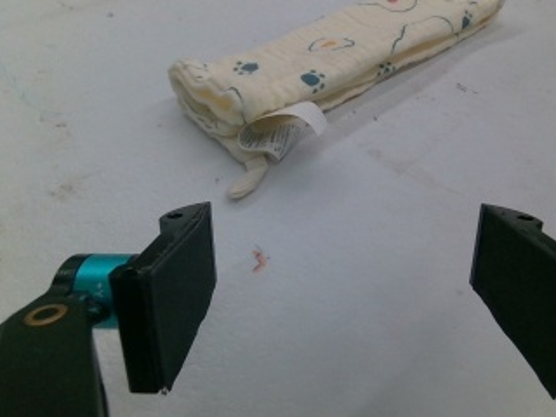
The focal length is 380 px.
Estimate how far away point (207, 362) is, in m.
0.14
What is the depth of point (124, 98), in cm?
23.9
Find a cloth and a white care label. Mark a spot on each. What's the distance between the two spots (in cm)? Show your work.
Cloth: at (329, 59), depth ≈ 22.4 cm
White care label: at (270, 134), depth ≈ 20.2 cm
Offset across the image ≈ 5.9 cm
Depth offset = 22.4 - 20.2 = 2.2 cm
Straight-line distance = √(offset across the image² + depth offset²) = √(5.9² + 2.2²) = 6.3 cm
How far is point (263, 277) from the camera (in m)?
0.16
